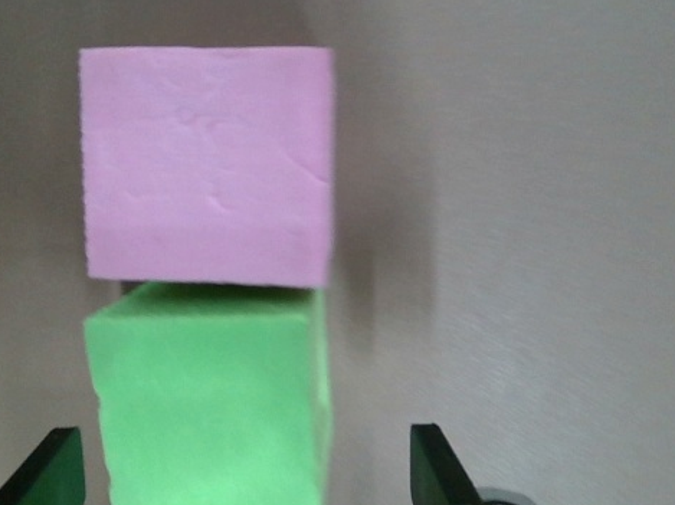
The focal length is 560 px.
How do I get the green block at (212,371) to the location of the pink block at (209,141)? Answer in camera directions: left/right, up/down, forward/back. 0.0 inches to the left; 2.2 inches up; 0.0 inches back
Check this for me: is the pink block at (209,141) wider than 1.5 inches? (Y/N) Y
